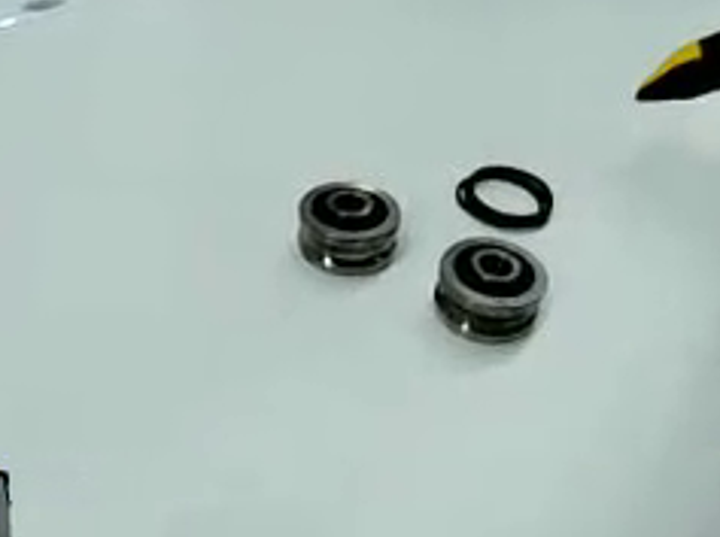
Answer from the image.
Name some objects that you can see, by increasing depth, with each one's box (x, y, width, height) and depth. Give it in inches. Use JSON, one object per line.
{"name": "metal bearing", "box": [434, 237, 113, 106], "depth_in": 8.9}
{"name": "metal bearing", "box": [298, 182, 103, 91], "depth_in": 10.0}

